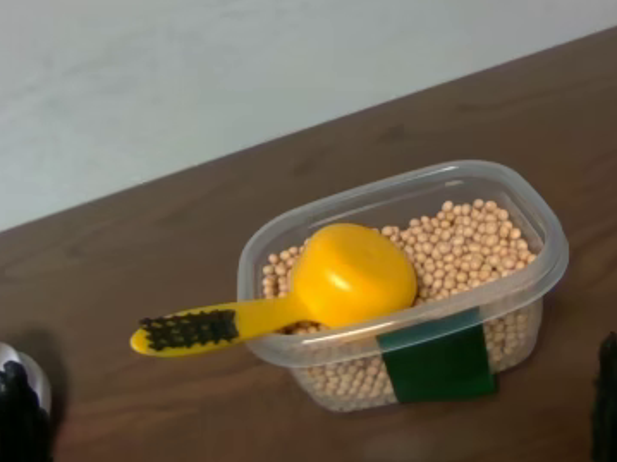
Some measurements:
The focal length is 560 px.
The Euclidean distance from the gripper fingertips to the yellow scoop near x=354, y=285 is 0.175 metres.
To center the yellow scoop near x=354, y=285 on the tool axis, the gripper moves 0.024 metres right and 0.071 metres down.
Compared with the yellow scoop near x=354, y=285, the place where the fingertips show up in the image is lower.
